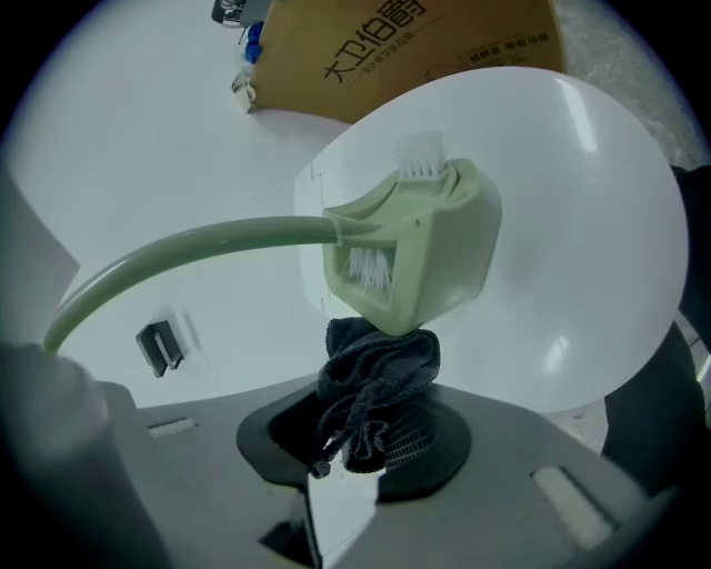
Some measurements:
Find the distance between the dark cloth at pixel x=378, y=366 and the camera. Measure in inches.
It's roughly 3.2 in from the lens.
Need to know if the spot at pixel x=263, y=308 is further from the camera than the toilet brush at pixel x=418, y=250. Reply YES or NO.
YES
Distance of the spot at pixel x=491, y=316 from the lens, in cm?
Depth: 13.3 cm.
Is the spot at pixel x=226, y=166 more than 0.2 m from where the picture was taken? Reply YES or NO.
YES
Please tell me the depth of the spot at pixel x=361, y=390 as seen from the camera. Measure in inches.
Around 3.0 in.
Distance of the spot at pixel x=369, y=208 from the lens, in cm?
Roughly 12.6 cm.
